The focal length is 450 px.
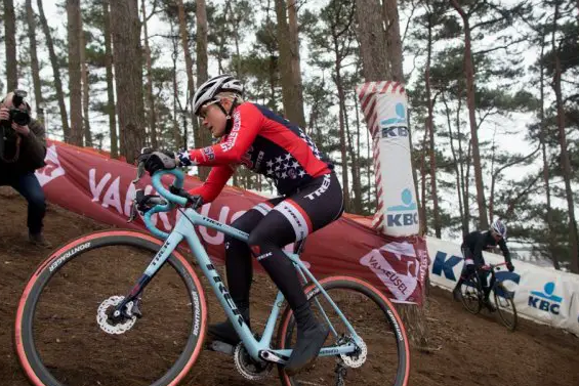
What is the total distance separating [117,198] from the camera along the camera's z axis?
6.76 meters

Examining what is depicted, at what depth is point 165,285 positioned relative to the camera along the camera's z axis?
3.25 metres

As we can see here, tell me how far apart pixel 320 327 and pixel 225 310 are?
62 centimetres

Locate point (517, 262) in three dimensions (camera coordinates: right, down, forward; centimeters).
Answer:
(662, 203, 1311)

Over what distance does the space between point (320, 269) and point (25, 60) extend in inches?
1445

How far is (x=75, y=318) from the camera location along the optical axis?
11.6 ft

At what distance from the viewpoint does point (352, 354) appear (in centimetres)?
325

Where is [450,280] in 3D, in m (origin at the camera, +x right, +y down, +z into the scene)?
(4.71, 2.54, 13.21)

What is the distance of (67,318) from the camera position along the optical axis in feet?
11.5

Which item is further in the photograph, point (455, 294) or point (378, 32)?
point (455, 294)

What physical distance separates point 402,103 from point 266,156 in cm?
264

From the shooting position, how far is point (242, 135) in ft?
9.31

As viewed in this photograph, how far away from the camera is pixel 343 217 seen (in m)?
5.59

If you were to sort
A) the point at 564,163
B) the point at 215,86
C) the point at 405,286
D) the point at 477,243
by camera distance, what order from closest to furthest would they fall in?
1. the point at 215,86
2. the point at 405,286
3. the point at 477,243
4. the point at 564,163

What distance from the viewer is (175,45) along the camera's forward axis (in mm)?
31609

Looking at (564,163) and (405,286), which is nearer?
(405,286)

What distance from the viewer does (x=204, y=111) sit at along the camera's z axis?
306 centimetres

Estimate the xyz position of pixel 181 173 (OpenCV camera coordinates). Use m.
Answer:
(-0.66, -0.12, 2.81)

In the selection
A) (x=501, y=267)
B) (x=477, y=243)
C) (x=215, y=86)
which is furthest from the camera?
(x=501, y=267)

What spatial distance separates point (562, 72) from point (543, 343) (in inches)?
845

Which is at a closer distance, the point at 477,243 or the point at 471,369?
the point at 471,369

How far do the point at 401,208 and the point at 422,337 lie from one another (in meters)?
1.61

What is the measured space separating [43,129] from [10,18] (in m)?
12.1
